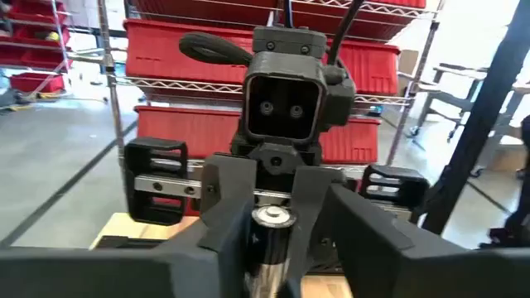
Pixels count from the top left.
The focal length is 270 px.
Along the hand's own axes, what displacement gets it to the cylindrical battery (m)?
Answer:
Left: 0.008 meters, then down: 0.000 meters, then back: 0.014 meters
